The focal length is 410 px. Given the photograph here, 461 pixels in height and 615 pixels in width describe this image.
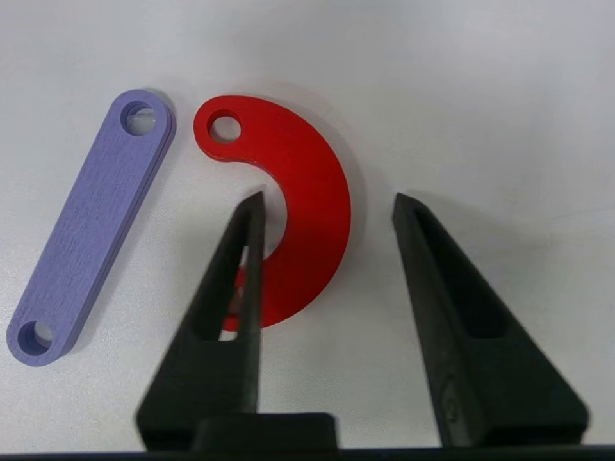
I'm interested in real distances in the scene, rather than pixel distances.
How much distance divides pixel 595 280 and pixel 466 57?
8.2cm

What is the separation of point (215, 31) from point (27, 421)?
0.138 meters

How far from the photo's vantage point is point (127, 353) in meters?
0.130

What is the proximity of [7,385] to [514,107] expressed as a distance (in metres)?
0.184

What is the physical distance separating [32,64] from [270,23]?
0.255 feet

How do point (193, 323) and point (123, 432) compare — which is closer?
point (193, 323)

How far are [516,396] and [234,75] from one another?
0.114 metres

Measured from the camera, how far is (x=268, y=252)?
12.8 centimetres

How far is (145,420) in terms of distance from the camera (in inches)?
2.53

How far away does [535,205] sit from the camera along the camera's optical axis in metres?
0.131

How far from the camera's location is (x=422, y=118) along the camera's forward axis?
0.430 ft

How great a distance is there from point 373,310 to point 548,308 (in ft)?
0.181

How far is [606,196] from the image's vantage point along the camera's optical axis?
0.131 metres

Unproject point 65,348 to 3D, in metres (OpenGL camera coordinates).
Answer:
(-0.074, -0.036, -0.124)

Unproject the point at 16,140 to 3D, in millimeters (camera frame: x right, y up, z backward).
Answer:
(-93, 29, -130)

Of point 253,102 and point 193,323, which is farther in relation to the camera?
point 253,102

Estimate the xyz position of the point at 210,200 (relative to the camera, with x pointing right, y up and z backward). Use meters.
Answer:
(-0.031, 0.010, -0.130)

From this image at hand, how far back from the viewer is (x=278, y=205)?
0.129 m

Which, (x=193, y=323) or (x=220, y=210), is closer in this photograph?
(x=193, y=323)

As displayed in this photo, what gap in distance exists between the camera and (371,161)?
0.429 feet

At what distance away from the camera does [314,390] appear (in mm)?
130
